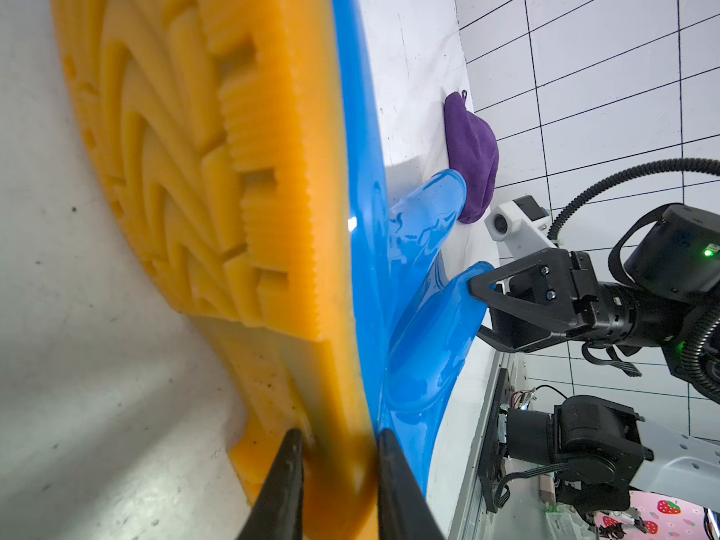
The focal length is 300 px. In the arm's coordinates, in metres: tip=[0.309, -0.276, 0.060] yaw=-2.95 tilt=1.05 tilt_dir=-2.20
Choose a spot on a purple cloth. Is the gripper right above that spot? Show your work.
Purple cloth: pixel (473, 150)
Where the gripper would land: (240, 414)
Error right in the image ≈ 0.310 m
Error up in the image ≈ 0.232 m
Image right, in the arm's axes = (cos(yaw), sin(yaw)) = (cos(-2.95), sin(-2.95)) = (-0.982, -0.190)
Image up, in the arm's axes = (-sin(yaw), cos(yaw)) = (0.190, -0.982)
Move = error right × image right + error up × image up = 0.310 × (-0.982, -0.190) + 0.232 × (0.190, -0.982) = (-0.260, -0.287) m
New position = tip + move = (0.309, -0.276) + (-0.260, -0.287) = (0.049, -0.563) m
Distance to move = √((-0.260)² + (-0.287)²) = 0.387 m
Lined up (within 0.02 m)? 0.387 ≥ 0.02, so no
